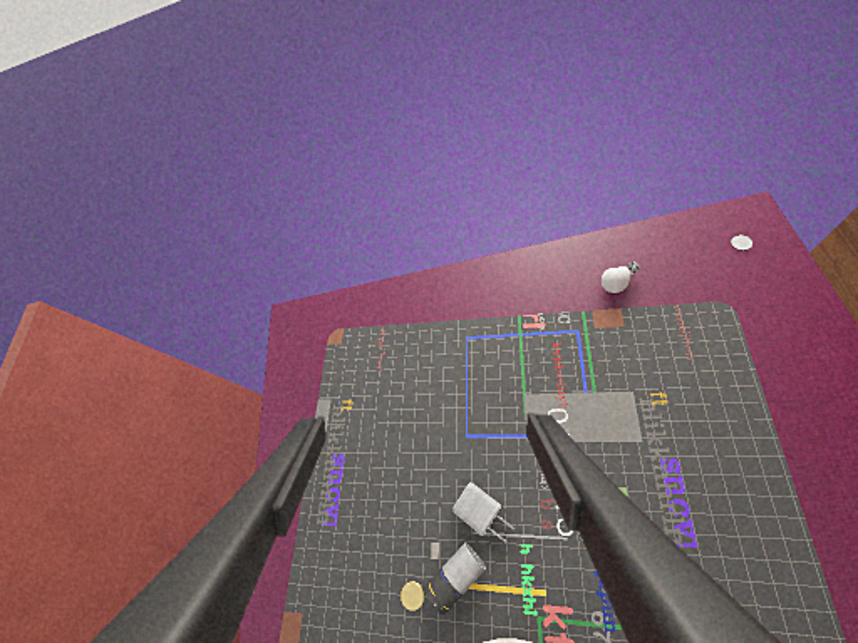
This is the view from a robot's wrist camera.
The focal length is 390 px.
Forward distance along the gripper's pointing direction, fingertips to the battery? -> about 5.8 inches
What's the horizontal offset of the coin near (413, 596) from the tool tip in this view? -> 0.4 inches to the left
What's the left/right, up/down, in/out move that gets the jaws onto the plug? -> 1.9 inches to the right, 7.8 inches down, 7.3 inches forward
